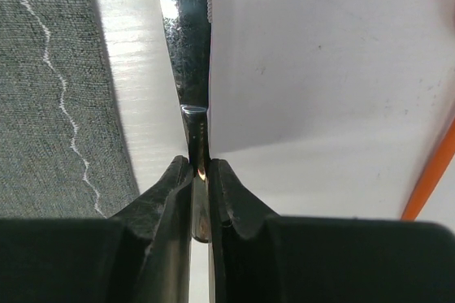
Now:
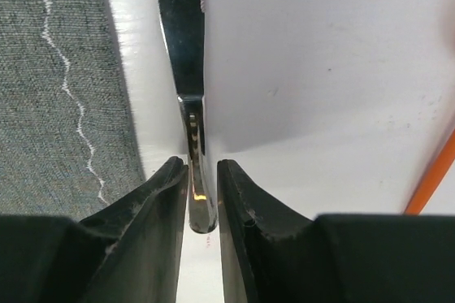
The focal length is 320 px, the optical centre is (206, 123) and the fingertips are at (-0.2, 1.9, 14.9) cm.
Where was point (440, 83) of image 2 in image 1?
[440, 65]
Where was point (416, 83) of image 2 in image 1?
[413, 64]
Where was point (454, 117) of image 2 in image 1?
out of view
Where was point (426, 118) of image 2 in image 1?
[426, 104]
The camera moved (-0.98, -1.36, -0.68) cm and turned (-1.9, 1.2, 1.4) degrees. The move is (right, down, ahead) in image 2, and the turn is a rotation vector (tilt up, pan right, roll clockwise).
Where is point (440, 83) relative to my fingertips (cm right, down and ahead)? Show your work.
Same point in image 1: (440, 65)
Lens distortion: small
Corrected for the turn = (440, 65) rotated by (1.9, -1.2, -1.4) degrees = (430, 49)
Disparity in y = 49 - 83 = -34 px
Pixels from centre = 49 - 123 = -74 px
Depth = (focal length * move down - pixels from centre * move ahead) / disparity = (320 * (-1.36) - (-74) * (-0.68)) / (-34) = (-435.2 - 50.32) / (-34) = -485.52 / (-34) = 14.3 cm
Right of the camera = (x - centre x) * depth / focal length = (440 - 206) * 14.3 / 320 = 10.5 cm
Down from the camera = (y - centre y) * depth / focal length = (83 - 123) * 14.3 / 320 = -1.8 cm
From the fingertips = (right, down, depth) - fingertips = (10.5, -1.8, 14.3) - (-0.2, 1.9, 14.9) = (10.7, -3.7, -0.6) cm
Would closing now pinch that exact spot? no
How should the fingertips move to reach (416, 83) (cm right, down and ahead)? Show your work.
Same point in image 1: (413, 64)
Lens distortion: small
Corrected for the turn = (413, 64) rotated by (1.9, -1.2, -1.4) degrees = (403, 49)
Disparity in y = 49 - 83 = -34 px
Pixels from centre = 49 - 123 = -74 px
Depth = (focal length * move down - pixels from centre * move ahead) / disparity = (320 * (-1.36) - (-74) * (-0.68)) / (-34) = (-435.2 - 50.32) / (-34) = -485.52 / (-34) = 14.3 cm
Right of the camera = (x - centre x) * depth / focal length = (416 - 206) * 14.3 / 320 = 9.4 cm
Down from the camera = (y - centre y) * depth / focal length = (83 - 123) * 14.3 / 320 = -1.8 cm
From the fingertips = (right, down, depth) - fingertips = (9.4, -1.8, 14.3) - (-0.2, 1.9, 14.9) = (9.6, -3.7, -0.6) cm
Would closing now pinch that exact spot? no
